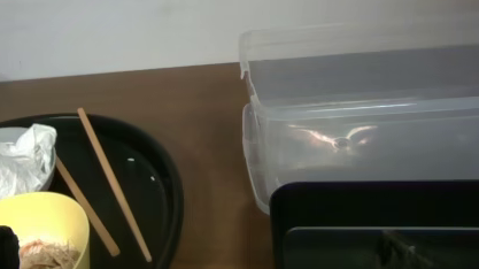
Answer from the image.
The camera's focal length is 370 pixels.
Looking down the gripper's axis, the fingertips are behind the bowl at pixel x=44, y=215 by 17 centimetres.
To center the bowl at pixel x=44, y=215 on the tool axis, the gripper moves 12 centimetres to the left and 13 centimetres down.
